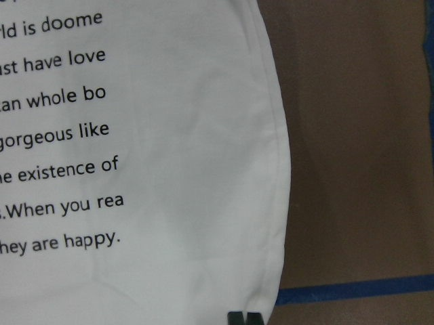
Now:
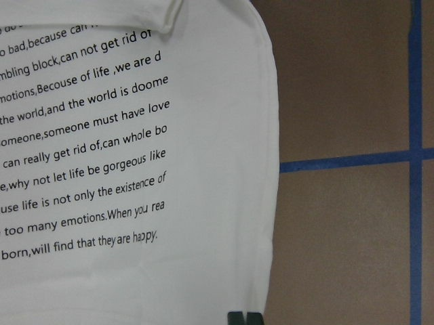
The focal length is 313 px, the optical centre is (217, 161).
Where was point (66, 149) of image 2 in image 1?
out of view
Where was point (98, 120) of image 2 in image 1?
out of view
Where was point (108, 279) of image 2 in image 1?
out of view
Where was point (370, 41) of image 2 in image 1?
[379, 119]
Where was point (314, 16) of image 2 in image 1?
[301, 83]
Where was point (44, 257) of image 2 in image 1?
out of view
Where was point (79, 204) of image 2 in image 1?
out of view
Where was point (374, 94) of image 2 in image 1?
[388, 191]
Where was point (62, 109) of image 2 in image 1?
out of view
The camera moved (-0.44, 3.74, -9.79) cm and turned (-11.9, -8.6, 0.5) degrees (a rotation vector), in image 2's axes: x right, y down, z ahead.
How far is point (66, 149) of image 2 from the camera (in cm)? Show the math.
Same point in image 1: out of view, so can't triangulate
Depth ≈ 29.0 cm
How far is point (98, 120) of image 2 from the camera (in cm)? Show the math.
Same point in image 1: out of view, so can't triangulate
Depth ≈ 28.4 cm
